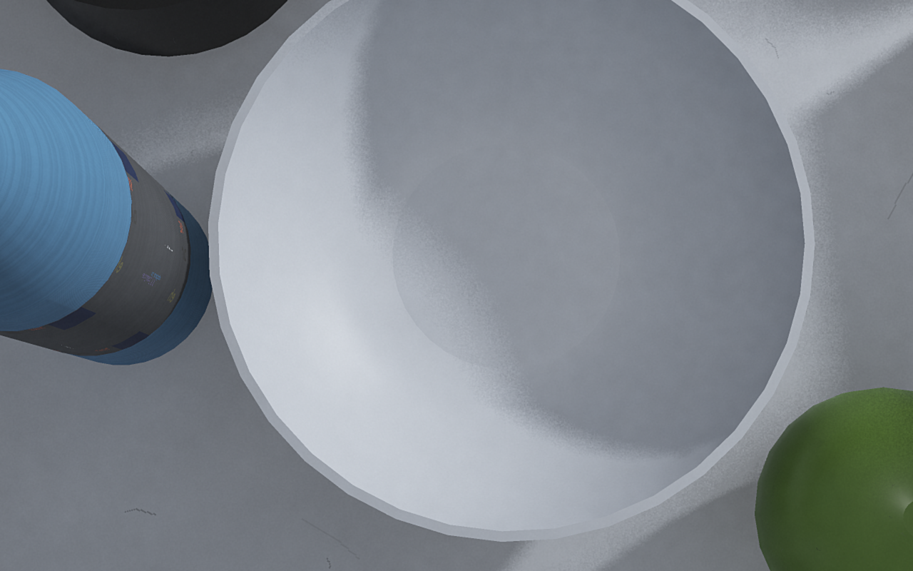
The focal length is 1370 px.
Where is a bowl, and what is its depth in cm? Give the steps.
Location: (511, 255)
Edges: (210, 270), (812, 270)
Apparent size = 812 - 210 = 602 px
Real size ≈ 17.9 cm
Depth = focal length · real size / apparent size = 1370 · 17.9 / 602 = 40.7 cm
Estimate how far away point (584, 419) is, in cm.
43.7
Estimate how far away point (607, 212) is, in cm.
45.3
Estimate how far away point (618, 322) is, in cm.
44.8
